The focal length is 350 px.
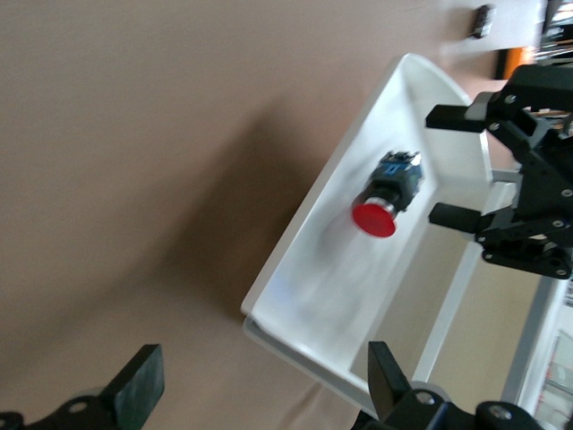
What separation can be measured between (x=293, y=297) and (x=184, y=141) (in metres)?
0.178

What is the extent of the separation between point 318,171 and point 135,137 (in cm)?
25.5

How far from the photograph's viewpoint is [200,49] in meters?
0.318

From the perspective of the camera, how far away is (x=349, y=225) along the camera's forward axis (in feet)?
0.995

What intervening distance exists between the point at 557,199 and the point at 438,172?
0.523ft

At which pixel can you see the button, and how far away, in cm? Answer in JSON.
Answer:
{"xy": [387, 192], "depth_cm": 28.8}

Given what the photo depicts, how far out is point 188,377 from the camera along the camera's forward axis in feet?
1.313

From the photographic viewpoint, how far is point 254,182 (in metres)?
0.403

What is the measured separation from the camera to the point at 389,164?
0.305m

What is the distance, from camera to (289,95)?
0.411 m

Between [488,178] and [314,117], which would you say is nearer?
[488,178]

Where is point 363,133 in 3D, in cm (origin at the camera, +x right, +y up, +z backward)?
(6.0, 6.9, -28.0)

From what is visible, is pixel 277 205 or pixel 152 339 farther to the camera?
pixel 277 205

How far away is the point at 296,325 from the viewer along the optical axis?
28.2cm

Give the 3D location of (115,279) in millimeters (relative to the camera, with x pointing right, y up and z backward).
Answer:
(-157, -54, -310)

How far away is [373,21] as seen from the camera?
0.493 metres

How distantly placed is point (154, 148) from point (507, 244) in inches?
12.65

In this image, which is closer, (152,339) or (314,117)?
(152,339)
